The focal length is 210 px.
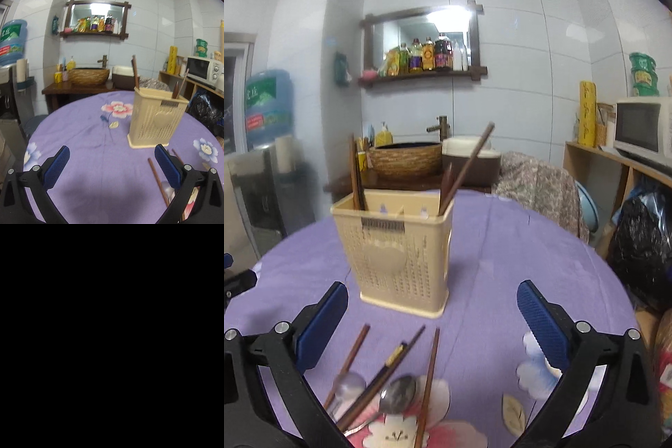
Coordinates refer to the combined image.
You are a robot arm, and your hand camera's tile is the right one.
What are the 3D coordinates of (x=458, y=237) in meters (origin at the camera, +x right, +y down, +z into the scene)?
(0.021, 0.029, 0.459)

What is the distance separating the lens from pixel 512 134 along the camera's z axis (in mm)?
1112

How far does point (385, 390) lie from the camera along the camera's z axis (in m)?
0.168

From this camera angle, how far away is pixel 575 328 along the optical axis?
64 millimetres

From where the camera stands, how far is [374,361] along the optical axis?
0.672ft

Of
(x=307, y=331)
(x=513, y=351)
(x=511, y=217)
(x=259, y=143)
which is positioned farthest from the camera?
(x=259, y=143)

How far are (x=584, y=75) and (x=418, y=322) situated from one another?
148.6 cm

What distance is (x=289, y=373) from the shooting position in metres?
0.037

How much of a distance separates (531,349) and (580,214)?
0.775m

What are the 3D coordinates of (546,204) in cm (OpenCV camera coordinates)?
(40.2, -7.7, 79.1)

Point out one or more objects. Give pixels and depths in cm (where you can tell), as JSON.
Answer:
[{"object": "cream plastic utensil caddy", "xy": [404, 255], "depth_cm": 22.9}, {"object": "rice cooker", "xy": [469, 154]}, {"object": "metal spoon", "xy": [397, 396], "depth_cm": 15.5}]

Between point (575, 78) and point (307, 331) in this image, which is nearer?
point (307, 331)

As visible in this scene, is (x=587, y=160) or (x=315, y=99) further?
(x=587, y=160)

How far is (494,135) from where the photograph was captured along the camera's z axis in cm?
113.3

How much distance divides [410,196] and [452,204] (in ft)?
0.214

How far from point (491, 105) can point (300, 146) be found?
1079 millimetres

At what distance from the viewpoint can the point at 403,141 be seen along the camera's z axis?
1210 mm

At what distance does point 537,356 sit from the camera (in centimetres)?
21.0
